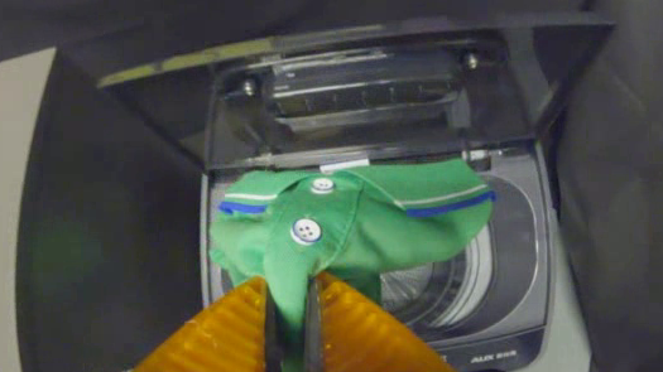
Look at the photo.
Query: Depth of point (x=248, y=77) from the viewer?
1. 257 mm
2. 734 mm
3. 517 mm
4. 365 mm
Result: 1.
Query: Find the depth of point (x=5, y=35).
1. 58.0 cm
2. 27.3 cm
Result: 1.
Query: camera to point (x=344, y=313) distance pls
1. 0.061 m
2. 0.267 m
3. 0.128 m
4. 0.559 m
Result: 3.
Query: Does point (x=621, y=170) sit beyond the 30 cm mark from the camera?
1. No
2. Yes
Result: 2.
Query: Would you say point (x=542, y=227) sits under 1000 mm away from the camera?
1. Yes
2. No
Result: 1.
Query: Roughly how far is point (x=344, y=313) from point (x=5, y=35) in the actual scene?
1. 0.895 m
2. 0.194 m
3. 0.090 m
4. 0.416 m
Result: 1.
